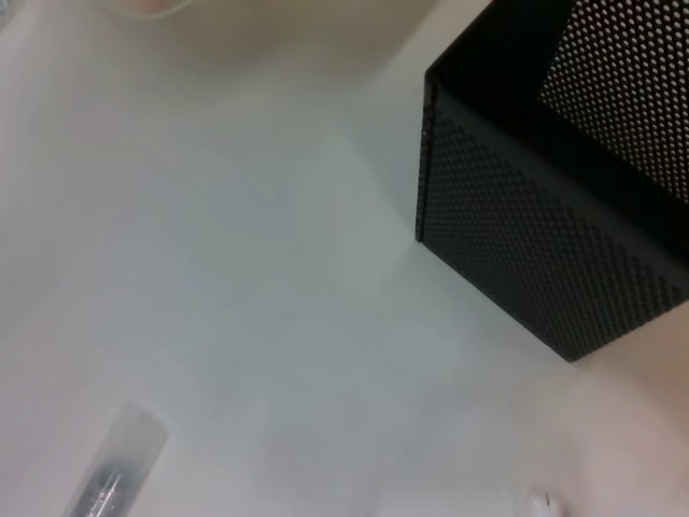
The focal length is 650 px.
3D dist point (x=500, y=281) to point (x=474, y=236) (centimeters): 2.4
depth to point (x=336, y=293) (centimeters): 24.2
measured depth of point (x=500, y=281) (centimeters): 21.4
point (x=43, y=466) z-depth (centimeters): 23.1
3D dist point (x=321, y=225) to point (x=336, y=293) (centimeters): 2.8
